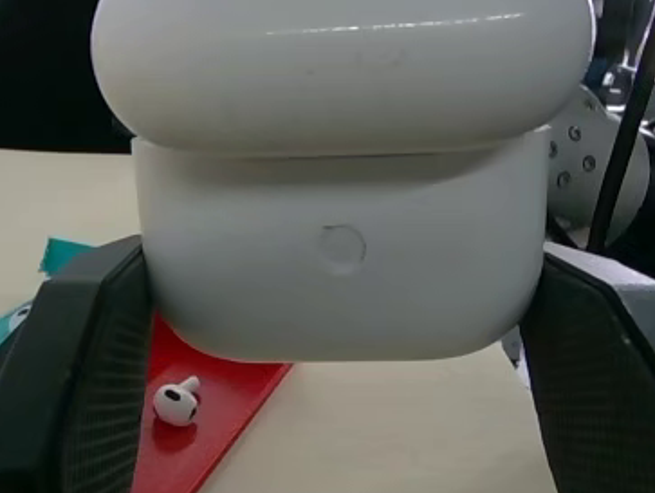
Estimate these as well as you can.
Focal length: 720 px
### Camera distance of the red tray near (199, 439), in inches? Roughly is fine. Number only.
12

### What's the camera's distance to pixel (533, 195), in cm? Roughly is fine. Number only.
8

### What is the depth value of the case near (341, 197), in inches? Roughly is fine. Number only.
3

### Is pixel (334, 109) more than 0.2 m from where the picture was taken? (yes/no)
No.

